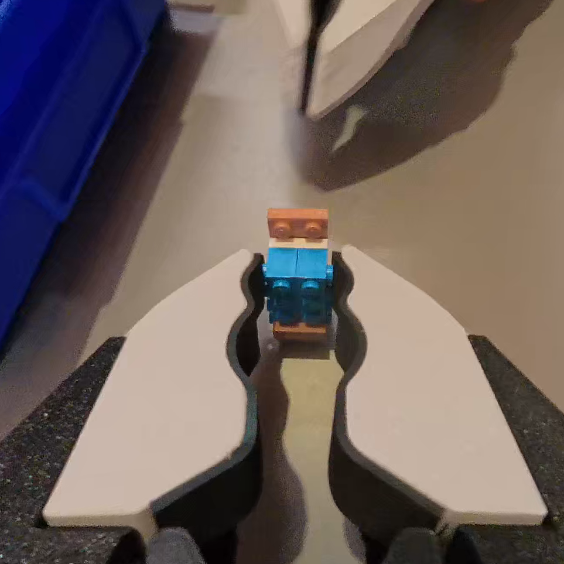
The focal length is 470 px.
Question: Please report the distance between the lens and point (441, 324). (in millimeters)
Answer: approx. 96 mm

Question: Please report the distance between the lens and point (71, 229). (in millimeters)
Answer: approx. 185 mm

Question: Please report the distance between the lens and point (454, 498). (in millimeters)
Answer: approx. 63 mm

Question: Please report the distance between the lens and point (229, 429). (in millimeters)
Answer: approx. 75 mm

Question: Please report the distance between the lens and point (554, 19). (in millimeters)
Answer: approx. 204 mm

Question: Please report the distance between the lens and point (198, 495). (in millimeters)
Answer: approx. 66 mm

